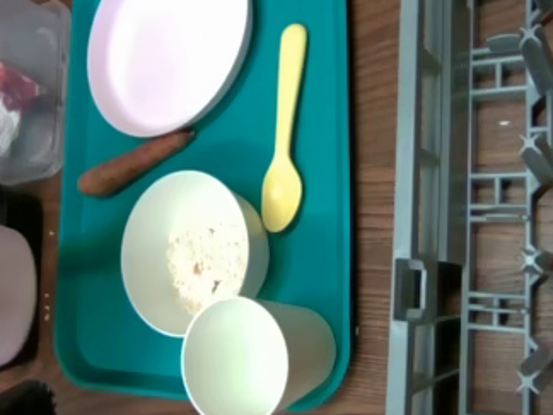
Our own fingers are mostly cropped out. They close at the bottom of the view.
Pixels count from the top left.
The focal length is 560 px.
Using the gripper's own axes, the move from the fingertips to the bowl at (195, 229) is 9.8 centimetres to the left, 12.3 centimetres down and 31.5 centimetres forward.
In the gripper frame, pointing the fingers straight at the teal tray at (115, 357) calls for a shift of 18.0 centimetres to the left and 24.8 centimetres down.
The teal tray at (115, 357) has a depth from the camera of 48.4 centimetres.
